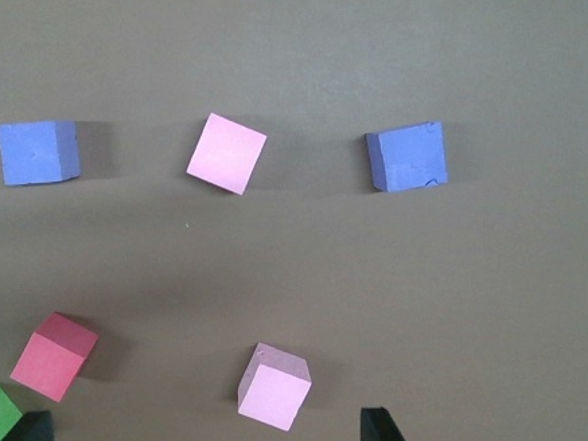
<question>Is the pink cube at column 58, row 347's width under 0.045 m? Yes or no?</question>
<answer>No.</answer>
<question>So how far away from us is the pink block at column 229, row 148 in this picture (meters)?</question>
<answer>0.50 m, roughly.</answer>
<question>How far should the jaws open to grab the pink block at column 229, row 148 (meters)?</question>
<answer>Somewhere near 0.06 m.</answer>
